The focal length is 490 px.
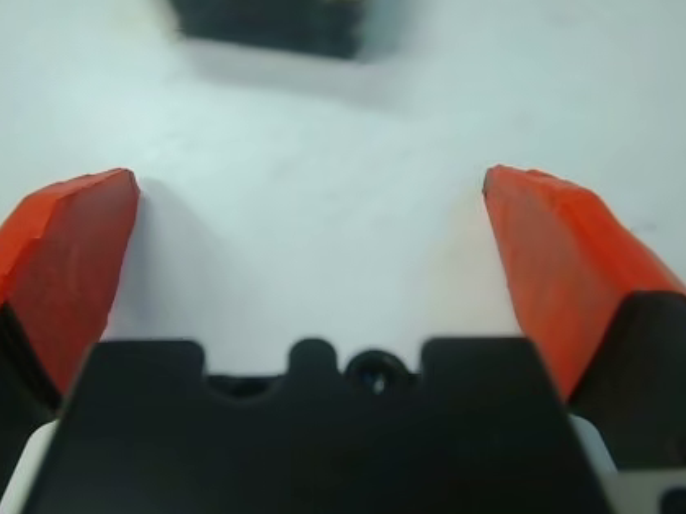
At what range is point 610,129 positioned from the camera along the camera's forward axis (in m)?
0.13

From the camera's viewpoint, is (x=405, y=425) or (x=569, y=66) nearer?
(x=405, y=425)

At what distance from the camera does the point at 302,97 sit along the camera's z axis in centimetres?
13.1

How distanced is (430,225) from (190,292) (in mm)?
59

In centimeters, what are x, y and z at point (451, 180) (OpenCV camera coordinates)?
(2.7, -1.9, 12.3)

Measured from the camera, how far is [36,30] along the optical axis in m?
0.14

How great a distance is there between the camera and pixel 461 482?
0.157ft

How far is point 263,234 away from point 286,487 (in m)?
0.08

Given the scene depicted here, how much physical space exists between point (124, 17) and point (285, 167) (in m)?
0.07

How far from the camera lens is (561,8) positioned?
0.14 meters

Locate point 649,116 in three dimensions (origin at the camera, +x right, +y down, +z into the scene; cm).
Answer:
(7.8, -3.6, 12.8)

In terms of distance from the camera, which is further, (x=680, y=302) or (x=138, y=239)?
(x=138, y=239)

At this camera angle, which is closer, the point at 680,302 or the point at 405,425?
the point at 405,425

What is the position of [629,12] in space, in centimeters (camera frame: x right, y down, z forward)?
(8.0, -6.9, 13.9)

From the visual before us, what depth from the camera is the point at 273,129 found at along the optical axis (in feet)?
0.42

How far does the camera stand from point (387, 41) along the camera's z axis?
0.14 meters

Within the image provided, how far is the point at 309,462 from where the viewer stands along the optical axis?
0.05m

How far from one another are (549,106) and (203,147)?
0.09 meters

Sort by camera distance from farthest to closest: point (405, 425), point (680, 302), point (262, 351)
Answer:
point (262, 351) > point (680, 302) > point (405, 425)

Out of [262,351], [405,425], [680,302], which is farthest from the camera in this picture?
[262,351]

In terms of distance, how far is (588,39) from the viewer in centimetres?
13.5

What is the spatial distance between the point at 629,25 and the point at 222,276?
130 mm

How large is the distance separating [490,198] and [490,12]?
60 millimetres
